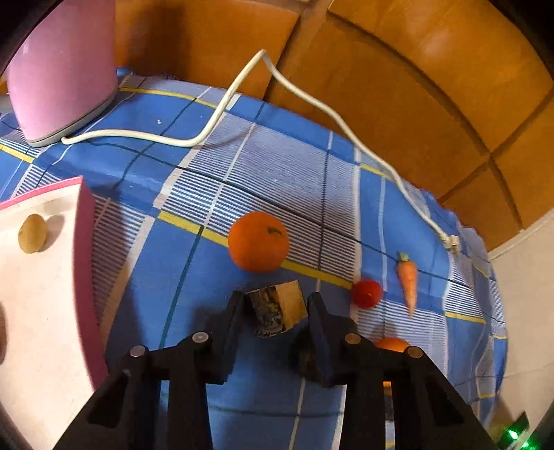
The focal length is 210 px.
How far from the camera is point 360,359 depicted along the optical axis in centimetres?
6.1

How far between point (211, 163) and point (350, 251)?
0.483 ft

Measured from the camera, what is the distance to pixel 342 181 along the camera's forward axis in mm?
226

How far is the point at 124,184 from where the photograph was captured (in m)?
0.130

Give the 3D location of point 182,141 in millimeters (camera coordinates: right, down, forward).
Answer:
(-83, -90, 163)

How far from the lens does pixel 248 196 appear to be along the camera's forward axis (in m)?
0.169

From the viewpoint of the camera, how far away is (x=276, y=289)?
0.110 m

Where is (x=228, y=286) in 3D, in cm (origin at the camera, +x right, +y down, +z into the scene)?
(-3.0, 2.9, 13.4)

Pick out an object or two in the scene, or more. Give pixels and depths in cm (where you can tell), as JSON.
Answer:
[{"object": "cut brown-skinned chunk", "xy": [277, 307], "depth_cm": 10.7}, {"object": "small yellow-green fruit", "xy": [32, 233]}, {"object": "pink-rimmed tray", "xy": [85, 221]}, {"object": "cherry tomato", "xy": [366, 294], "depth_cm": 15.6}, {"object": "pink kettle", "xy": [62, 69]}, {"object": "orange", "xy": [259, 241], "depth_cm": 12.2}]

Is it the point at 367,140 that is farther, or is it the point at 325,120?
the point at 367,140

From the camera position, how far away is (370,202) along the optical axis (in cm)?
22.8

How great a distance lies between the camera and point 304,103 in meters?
0.251

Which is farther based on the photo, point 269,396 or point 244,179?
point 244,179

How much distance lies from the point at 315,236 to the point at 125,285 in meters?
0.151

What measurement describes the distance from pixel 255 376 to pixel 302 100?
315mm

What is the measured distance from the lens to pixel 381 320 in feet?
0.555

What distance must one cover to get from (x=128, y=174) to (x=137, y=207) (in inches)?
1.35

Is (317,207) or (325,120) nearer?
(317,207)
